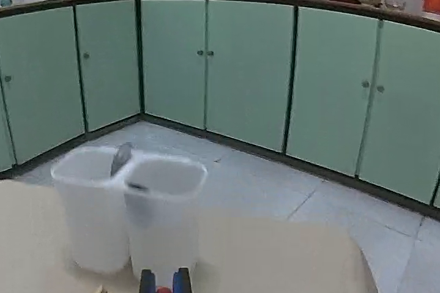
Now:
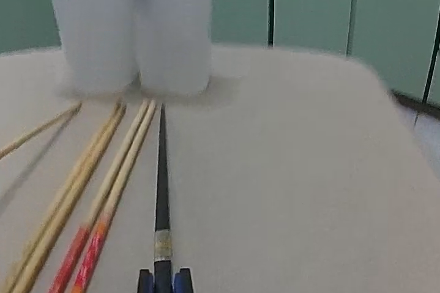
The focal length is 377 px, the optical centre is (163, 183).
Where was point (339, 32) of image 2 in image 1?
[352, 136]
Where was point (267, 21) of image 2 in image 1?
[284, 118]
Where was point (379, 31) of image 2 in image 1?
[392, 135]
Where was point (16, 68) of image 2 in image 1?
[27, 209]
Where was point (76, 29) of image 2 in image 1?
[77, 222]
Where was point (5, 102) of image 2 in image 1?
[14, 260]
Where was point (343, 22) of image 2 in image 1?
[358, 124]
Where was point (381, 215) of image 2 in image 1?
out of view
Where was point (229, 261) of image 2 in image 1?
out of view
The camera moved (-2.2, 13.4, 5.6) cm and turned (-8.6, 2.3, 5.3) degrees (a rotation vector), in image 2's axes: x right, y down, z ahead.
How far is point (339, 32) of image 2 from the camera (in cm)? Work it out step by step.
Match in image 1: (352, 136)
Lens distortion: too large to triangulate
Estimated depth ~ 133.0 cm
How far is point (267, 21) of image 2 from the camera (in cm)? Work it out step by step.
Match in image 1: (284, 118)
Lens distortion: too large to triangulate
Estimated depth ~ 150.7 cm
